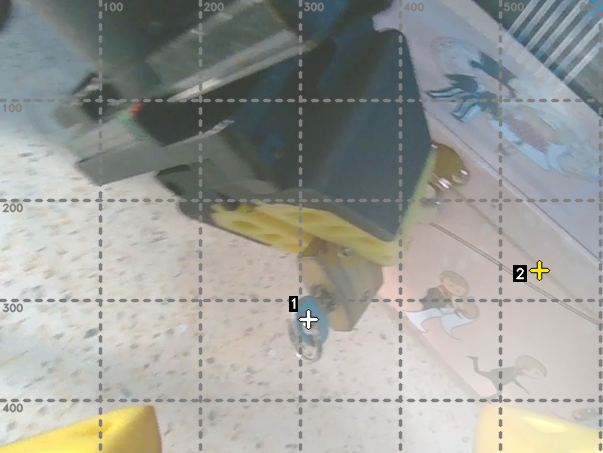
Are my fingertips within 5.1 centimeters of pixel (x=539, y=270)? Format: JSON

{"answer": false}

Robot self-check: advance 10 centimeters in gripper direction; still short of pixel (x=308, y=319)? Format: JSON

{"answer": false}

